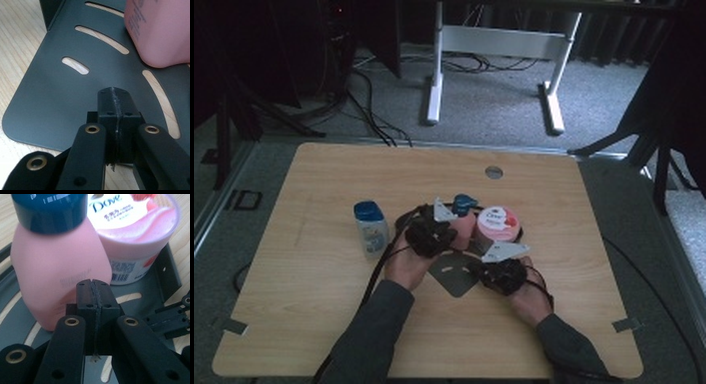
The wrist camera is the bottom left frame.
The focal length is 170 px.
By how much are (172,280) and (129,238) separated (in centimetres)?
6.8

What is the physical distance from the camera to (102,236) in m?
0.147

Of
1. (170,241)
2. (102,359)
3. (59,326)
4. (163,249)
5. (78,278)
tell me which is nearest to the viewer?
(59,326)

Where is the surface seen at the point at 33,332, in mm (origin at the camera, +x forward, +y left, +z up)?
(171, 64, -45)

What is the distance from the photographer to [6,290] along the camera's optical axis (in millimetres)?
189

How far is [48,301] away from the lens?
4.63 inches

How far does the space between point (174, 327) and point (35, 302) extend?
11.6cm

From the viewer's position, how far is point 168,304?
0.202 meters

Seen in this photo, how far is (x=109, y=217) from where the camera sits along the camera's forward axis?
0.517ft

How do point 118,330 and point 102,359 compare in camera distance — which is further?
point 102,359

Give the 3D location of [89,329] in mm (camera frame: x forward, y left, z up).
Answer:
(82, 3, -19)

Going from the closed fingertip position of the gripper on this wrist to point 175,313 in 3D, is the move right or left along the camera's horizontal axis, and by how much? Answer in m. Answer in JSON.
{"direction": "right", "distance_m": 0.071}

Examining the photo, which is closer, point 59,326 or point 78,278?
point 59,326

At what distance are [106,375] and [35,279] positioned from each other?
110mm

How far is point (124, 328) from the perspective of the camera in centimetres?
7.1

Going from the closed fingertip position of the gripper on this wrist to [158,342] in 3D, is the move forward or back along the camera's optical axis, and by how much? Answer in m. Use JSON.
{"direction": "back", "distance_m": 0.050}

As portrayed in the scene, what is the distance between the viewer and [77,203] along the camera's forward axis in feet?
0.287

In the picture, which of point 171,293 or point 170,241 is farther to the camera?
point 170,241

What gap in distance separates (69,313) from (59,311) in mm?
45

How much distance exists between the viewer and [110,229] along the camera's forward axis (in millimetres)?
150

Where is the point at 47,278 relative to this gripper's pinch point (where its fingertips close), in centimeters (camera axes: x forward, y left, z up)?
(0.4, 2.9, 1.5)

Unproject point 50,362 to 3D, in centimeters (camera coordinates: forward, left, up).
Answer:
(5.1, 1.4, -2.2)

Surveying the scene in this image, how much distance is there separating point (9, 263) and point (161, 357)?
0.192 metres

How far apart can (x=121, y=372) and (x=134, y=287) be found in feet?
0.475

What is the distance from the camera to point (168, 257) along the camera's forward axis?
7.30 inches

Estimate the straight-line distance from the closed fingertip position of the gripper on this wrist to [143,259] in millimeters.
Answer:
80

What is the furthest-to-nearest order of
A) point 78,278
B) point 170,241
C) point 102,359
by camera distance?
point 170,241 > point 102,359 > point 78,278
